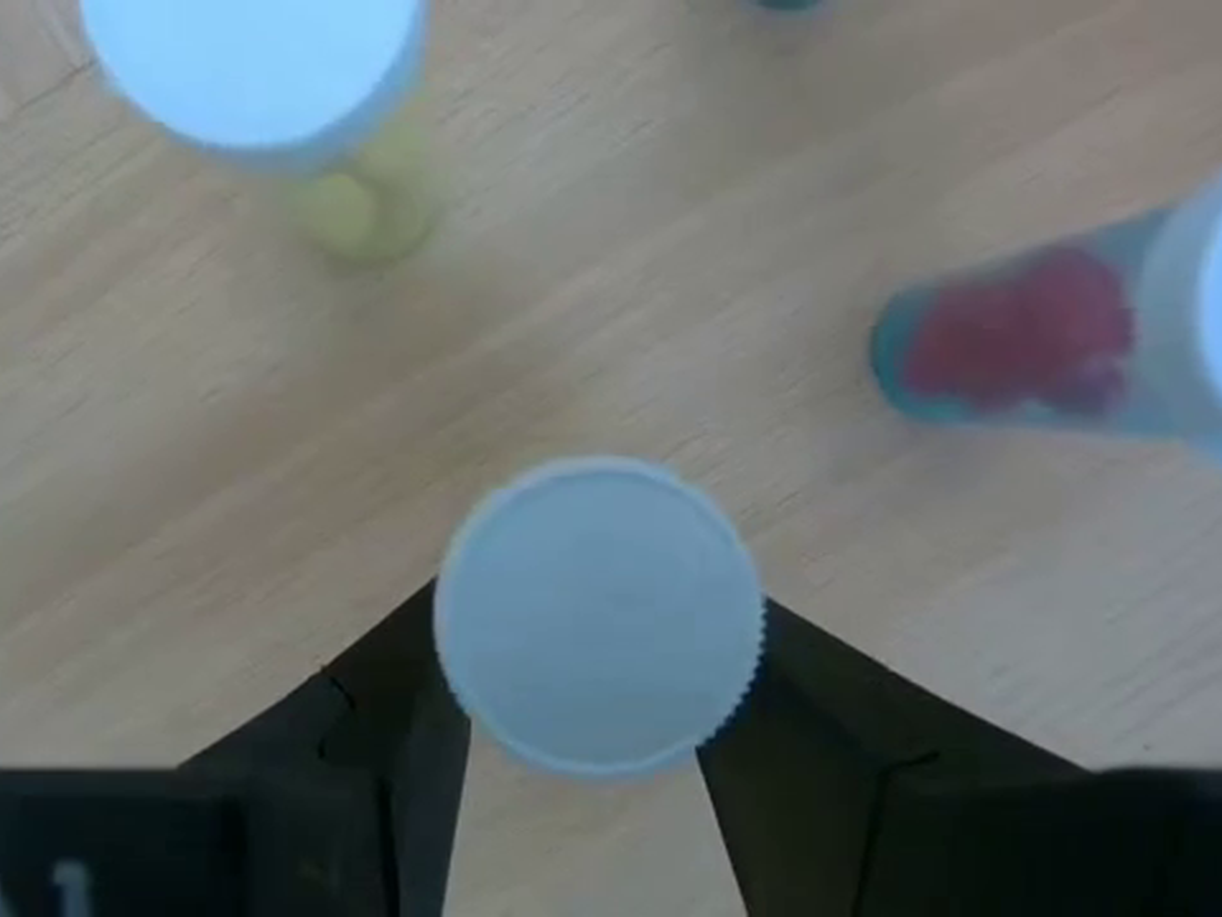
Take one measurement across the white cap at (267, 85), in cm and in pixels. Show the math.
Real span ~ 2.3 cm
Edges: (118, 85), (411, 85)
Apparent span = 411 - 118 = 293 px
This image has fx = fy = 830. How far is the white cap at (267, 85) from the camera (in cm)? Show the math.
Distance = focal length * real span / apparent span = 830 * 2.3 / 293 = 6.5 cm
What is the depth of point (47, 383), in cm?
12.4
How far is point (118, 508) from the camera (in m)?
0.125
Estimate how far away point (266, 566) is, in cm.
12.5
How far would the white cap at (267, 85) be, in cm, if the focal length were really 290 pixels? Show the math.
Distance = focal length * real span / apparent span = 290 * 2.3 / 293 = 2.3 cm
